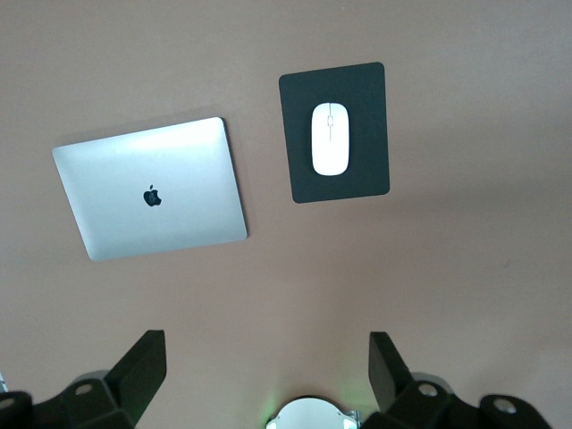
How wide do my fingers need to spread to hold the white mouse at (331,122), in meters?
0.055 meters

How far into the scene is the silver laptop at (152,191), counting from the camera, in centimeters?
59.8 centimeters

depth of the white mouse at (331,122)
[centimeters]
53.0 centimeters

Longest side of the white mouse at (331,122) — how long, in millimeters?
112 millimeters

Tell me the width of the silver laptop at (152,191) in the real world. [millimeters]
211 millimeters

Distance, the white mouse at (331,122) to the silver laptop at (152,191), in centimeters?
32.4 centimeters

